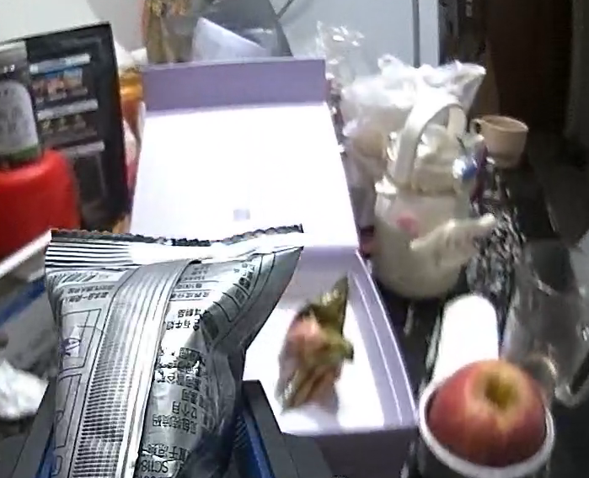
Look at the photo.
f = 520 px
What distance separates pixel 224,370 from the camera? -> About 10 cm.
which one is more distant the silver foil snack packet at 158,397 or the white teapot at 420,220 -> The white teapot.
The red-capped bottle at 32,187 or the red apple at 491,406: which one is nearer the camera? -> The red apple.
